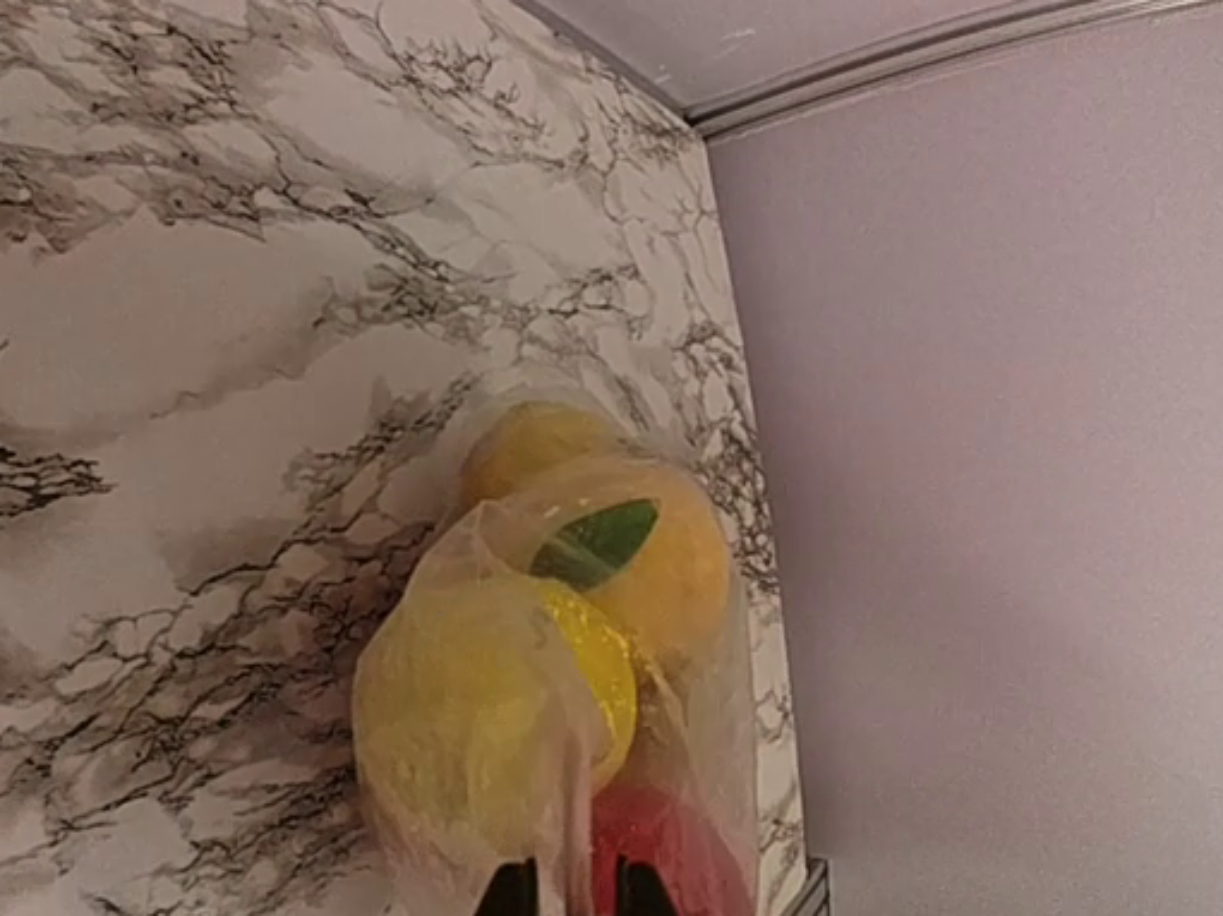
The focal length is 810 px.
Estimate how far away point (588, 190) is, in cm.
52.0
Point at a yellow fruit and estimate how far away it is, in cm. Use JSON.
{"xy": [449, 698], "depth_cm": 17.9}
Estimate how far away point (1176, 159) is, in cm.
50.7
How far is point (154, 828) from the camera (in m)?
0.22
